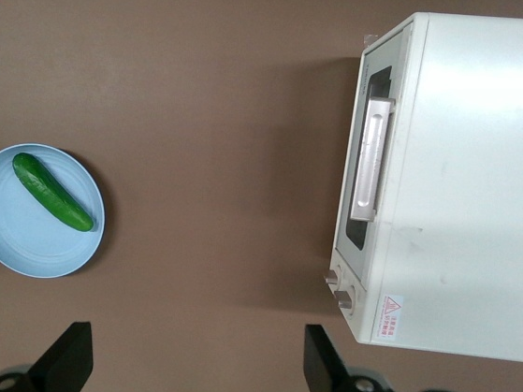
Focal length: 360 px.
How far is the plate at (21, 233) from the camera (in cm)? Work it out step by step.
Real span ≈ 22.7 cm
Edges: (37, 144), (37, 277)
Apparent span = 277 − 144 = 133 px
Depth = focal length × real span ÷ apparent span = 360 × 22.7 ÷ 133 = 61.4 cm
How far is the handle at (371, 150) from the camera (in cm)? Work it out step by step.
Real span ≈ 13.2 cm
Edges: (360, 220), (381, 98)
Apparent span = √((381 − 360)² + (220 − 98)²) = 124 px
Depth = focal length × real span ÷ apparent span = 360 × 13.2 ÷ 124 = 38.3 cm
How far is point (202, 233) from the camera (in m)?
0.61
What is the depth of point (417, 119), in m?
0.36
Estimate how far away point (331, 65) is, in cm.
55.1
